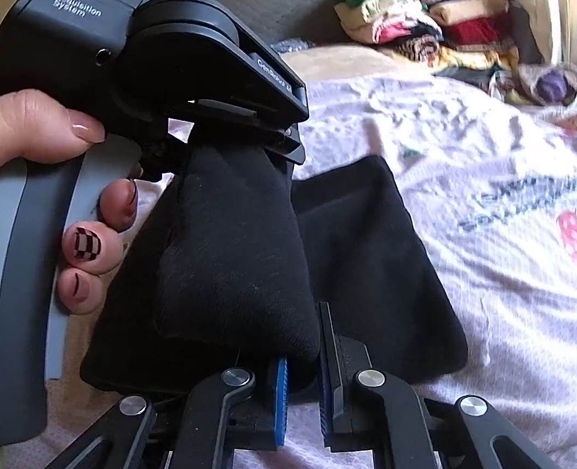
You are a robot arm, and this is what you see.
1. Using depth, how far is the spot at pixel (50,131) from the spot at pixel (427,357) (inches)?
6.9in
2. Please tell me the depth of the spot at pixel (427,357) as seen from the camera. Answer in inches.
5.6in
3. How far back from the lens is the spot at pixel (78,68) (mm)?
72mm
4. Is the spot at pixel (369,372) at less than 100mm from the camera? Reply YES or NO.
YES
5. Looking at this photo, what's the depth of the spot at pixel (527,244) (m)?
0.207m
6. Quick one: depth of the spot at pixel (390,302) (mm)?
167mm
